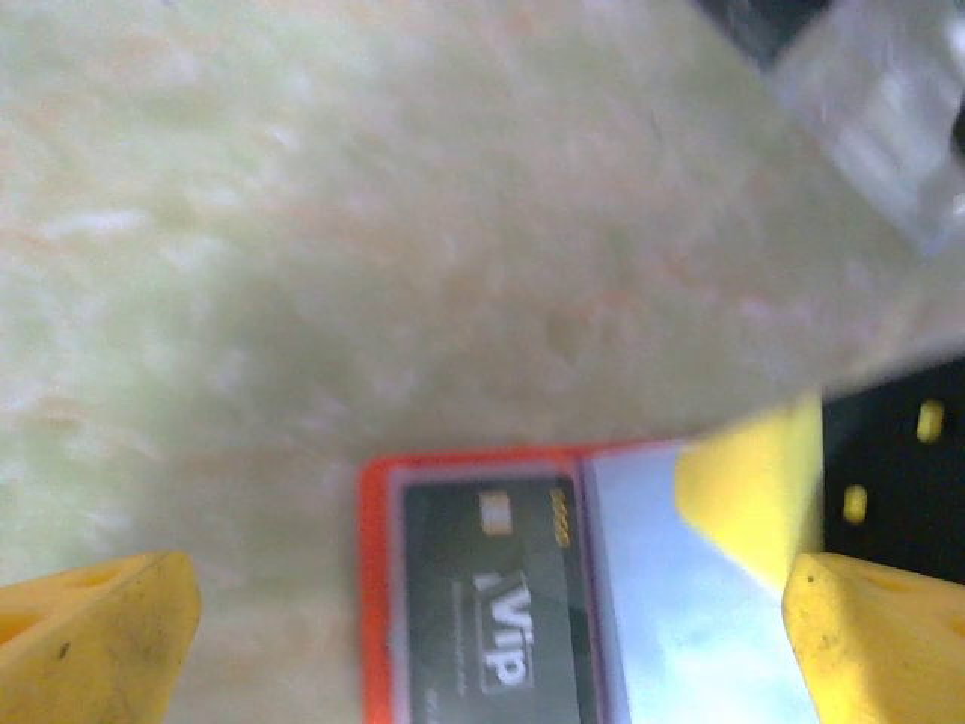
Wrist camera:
| TCP line-up move for the black card located at (498, 610) | Right by 0.003m, then down by 0.070m. |
| the black card located at (498, 610) depth along approach from the fingertips | 0.043m. |
